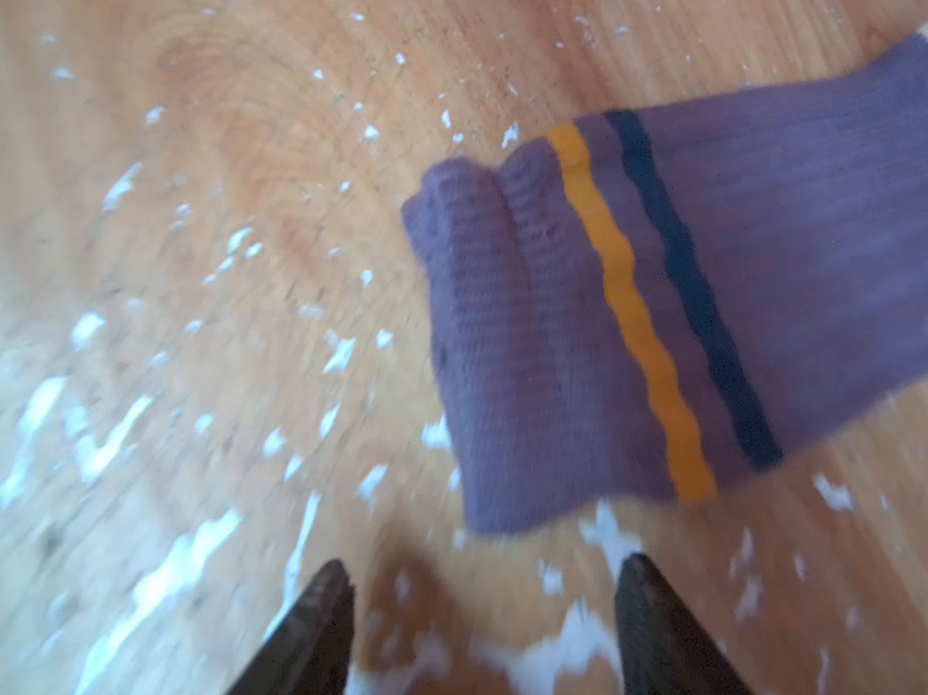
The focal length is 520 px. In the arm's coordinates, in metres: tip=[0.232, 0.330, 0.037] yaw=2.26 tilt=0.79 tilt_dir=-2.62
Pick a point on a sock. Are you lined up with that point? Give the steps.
Sock: at (707, 269)
Where the gripper would land if lowered straight down: (464, 564)
Gap right in the picture ≈ 0.063 m
Gap up in the picture ≈ 0.064 m
Picture right, in the arm's axes = (cos(yaw), sin(yaw)) = (cos(2.26), sin(2.26)) = (-0.636, 0.772)
Picture up, in the arm's axes = (-sin(yaw), cos(yaw)) = (-0.772, -0.636)
Move = gap right × picture right + gap up × picture up = 0.063 × (-0.636, 0.772) + 0.064 × (-0.772, -0.636) = (-0.089, 0.008) m
Goal = tip + move = (0.232, 0.330) + (-0.089, 0.008) = (0.143, 0.338) m
Distance to move = √((-0.089)² + 0.008²) = 0.089 m
Lined up (within 0.02 m)? 0.089 ≥ 0.02, so no
